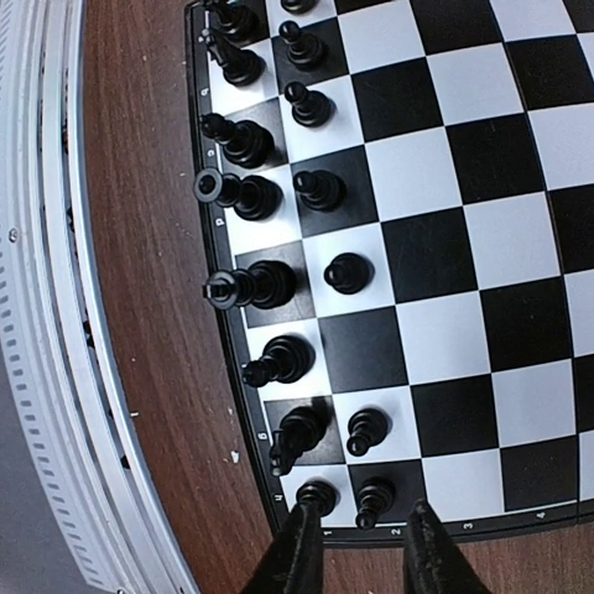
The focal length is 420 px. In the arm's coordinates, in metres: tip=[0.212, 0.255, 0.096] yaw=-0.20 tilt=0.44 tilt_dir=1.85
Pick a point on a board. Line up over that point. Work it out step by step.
Board: at (510, 309)
Spot straight below the gripper: (398, 427)
Error right in the picture: about 0.042 m
Error up in the picture: about 0.046 m
Picture right, in the arm's axes = (cos(yaw), sin(yaw)) = (cos(-0.20), sin(-0.20)) = (0.980, -0.199)
Picture up, in the arm's axes = (-sin(yaw), cos(yaw)) = (0.199, 0.980)
Move = error right * picture right + error up * picture up = 0.042 * (0.980, -0.199) + 0.046 * (0.199, 0.980) = (0.050, 0.037) m
Target = tip + move = (0.212, 0.255) + (0.050, 0.037) = (0.262, 0.292) m
Length of the move = sqrt(0.050^2 + 0.037^2) = 0.062 m
Lined up before the move (within 0.02 m)? 0.062 >= 0.02, so no
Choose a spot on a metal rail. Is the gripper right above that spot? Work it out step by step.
Metal rail: at (40, 309)
Spot straight below the gripper: (398, 427)
Error right in the picture: about -0.235 m
Error up in the picture: about 0.045 m
Picture right, in the arm's axes = (cos(yaw), sin(yaw)) = (cos(-0.20), sin(-0.20)) = (0.980, -0.199)
Picture up, in the arm's axes = (-sin(yaw), cos(yaw)) = (0.199, 0.980)
Move = error right * picture right + error up * picture up = -0.235 * (0.980, -0.199) + 0.045 * (0.199, 0.980) = (-0.221, 0.091) m
Target = tip + move = (0.212, 0.255) + (-0.221, 0.091) = (-0.009, 0.346) m
Length of the move = sqrt((-0.221)^2 + 0.091^2) = 0.239 m
Lined up (within 0.02 m)? 0.239 >= 0.02, so no
